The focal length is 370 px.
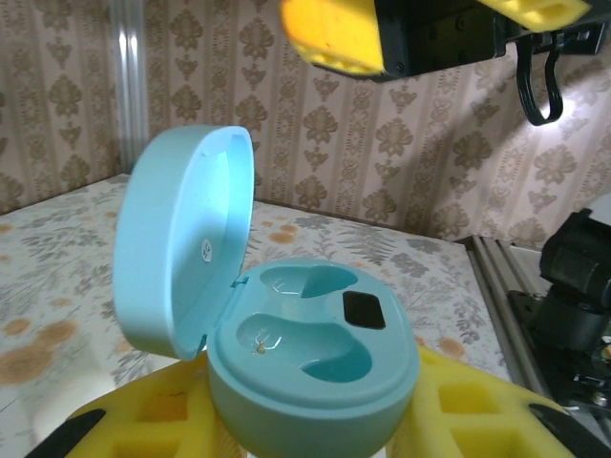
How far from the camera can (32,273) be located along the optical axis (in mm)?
431

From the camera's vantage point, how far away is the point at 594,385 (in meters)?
0.368

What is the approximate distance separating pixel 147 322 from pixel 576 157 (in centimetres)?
76.2

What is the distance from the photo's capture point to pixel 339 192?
75.2cm

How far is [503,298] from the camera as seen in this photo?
1.682 ft

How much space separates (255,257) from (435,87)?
1.396 feet

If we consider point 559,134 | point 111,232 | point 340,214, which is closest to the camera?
point 111,232

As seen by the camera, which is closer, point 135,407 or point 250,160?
point 135,407

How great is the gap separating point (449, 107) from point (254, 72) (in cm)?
36.3

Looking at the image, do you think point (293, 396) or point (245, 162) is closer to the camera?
point (293, 396)

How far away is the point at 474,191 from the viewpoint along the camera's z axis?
689 millimetres

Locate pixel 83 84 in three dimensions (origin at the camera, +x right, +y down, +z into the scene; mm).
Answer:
(-407, -262, 665)

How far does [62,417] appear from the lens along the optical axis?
0.248 metres

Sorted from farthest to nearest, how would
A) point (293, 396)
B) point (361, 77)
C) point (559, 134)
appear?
point (559, 134)
point (361, 77)
point (293, 396)

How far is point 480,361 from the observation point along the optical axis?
0.391 metres

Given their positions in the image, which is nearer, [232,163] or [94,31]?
[232,163]

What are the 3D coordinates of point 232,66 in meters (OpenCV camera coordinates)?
(-0.146, -0.313, 0.709)

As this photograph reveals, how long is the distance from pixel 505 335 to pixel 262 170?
532 millimetres

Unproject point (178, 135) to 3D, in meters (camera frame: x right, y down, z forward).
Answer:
(-0.021, -0.015, 0.060)

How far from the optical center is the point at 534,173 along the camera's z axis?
0.654 meters

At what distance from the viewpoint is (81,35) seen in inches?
25.14

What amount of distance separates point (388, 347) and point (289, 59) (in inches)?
27.59

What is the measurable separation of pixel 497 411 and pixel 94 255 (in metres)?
0.524
